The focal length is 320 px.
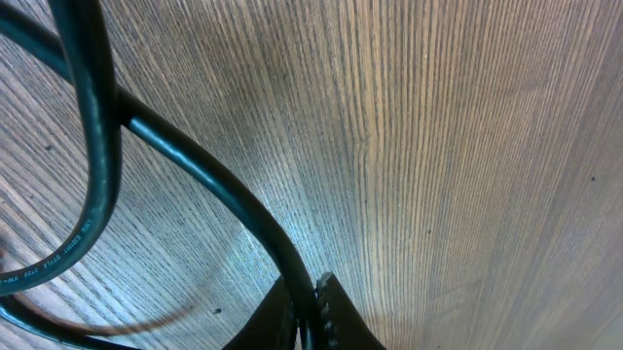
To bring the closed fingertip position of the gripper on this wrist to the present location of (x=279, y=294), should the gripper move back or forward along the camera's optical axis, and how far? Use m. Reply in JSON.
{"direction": "back", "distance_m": 0.019}

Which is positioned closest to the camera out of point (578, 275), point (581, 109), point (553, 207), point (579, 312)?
point (581, 109)

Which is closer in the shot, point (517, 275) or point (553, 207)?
point (553, 207)

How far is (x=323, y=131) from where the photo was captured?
129 mm

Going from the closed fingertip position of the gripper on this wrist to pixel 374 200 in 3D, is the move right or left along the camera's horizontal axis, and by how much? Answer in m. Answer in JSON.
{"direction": "right", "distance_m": 0.032}

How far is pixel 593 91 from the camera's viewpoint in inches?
6.52

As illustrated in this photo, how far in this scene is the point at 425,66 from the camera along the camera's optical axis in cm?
12.6

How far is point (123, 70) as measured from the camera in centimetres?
9.5

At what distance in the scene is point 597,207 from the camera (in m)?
0.245

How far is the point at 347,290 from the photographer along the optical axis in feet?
0.659

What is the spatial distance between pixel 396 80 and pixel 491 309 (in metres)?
0.276

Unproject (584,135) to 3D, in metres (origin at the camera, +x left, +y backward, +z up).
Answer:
(-0.161, -0.185, 0.024)

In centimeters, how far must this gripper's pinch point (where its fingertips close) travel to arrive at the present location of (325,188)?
5.9

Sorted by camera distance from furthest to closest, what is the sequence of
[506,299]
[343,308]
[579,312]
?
[579,312] → [506,299] → [343,308]

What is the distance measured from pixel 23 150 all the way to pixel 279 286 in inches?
3.67

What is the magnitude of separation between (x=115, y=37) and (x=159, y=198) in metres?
0.059

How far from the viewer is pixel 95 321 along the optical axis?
15.0 centimetres

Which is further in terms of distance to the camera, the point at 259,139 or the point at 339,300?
the point at 259,139

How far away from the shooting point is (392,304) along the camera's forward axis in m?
0.232

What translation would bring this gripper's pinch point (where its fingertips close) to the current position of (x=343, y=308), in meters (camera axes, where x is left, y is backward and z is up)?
(-0.008, 0.026, 0.005)

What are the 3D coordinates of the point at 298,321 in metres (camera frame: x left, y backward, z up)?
(0.004, -0.079, -0.037)

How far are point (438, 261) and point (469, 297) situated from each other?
0.267ft

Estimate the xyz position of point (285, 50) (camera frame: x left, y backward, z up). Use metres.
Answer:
(0.009, -0.106, 0.042)

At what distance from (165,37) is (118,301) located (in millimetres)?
124

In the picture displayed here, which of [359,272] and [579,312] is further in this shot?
[579,312]

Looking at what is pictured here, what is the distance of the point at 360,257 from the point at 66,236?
14.1 cm

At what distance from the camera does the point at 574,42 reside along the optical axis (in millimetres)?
143
